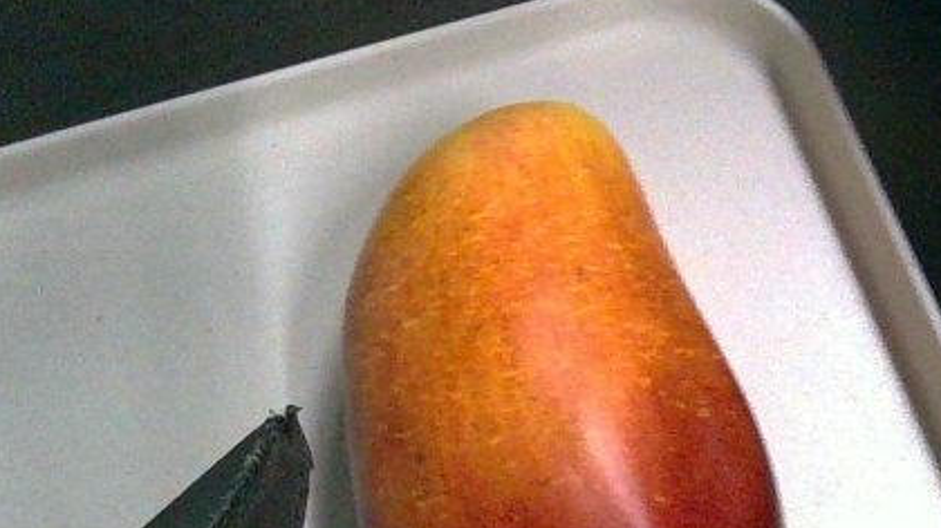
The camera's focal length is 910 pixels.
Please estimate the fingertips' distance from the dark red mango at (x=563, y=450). approx 1.8 cm
